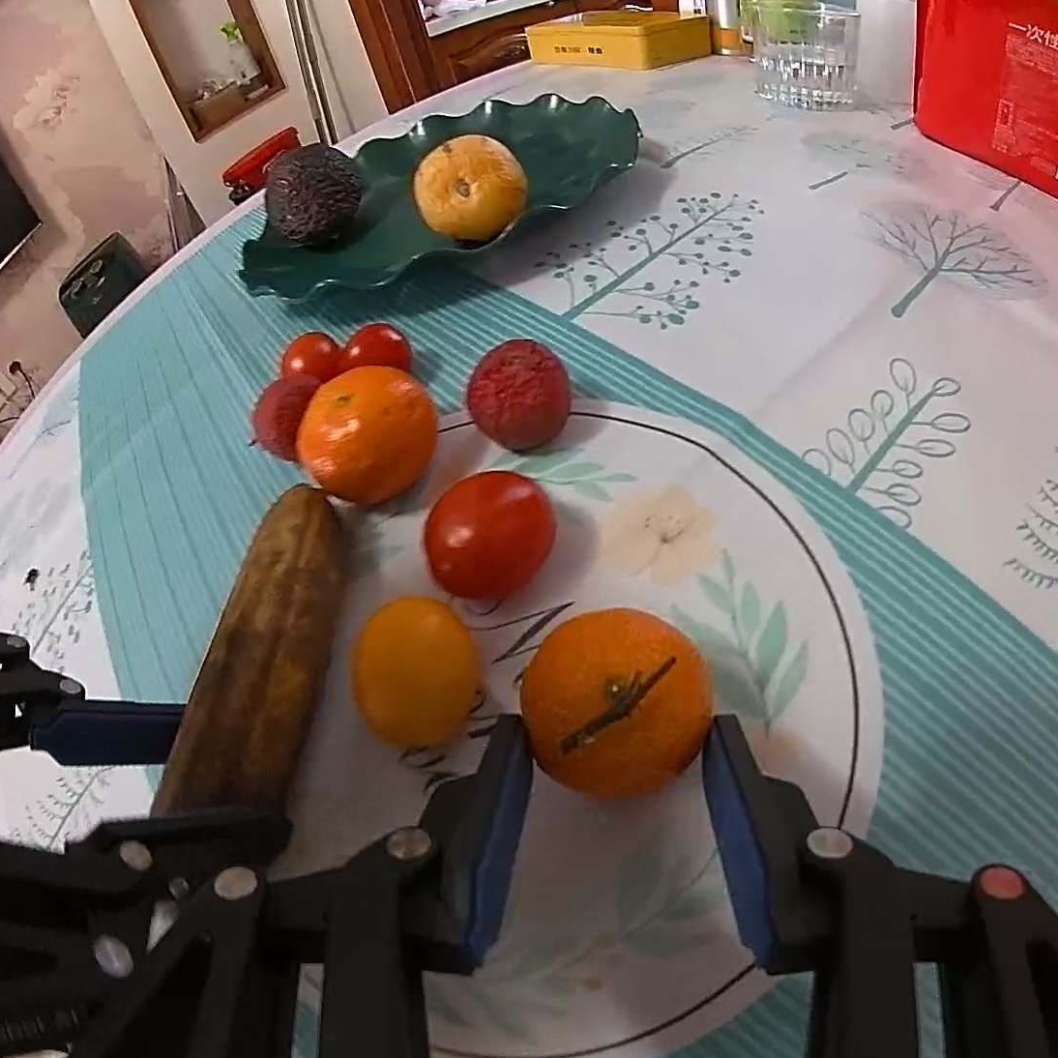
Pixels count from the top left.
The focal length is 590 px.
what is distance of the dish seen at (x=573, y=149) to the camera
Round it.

about 28 centimeters

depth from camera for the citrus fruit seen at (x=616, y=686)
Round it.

about 11 centimeters

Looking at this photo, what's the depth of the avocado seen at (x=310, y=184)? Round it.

about 24 centimeters

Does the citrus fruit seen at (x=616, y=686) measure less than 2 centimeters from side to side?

no

